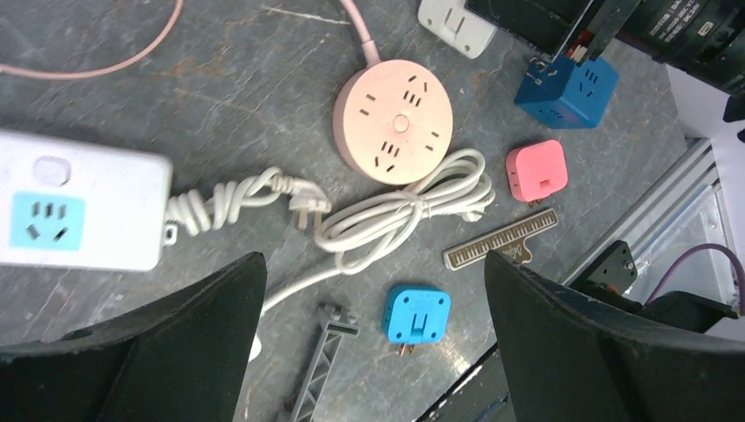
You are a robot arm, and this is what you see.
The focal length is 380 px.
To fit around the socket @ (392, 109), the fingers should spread 0.103 meters.
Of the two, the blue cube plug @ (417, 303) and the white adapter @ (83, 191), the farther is the blue cube plug.
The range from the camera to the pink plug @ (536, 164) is 0.393 meters.
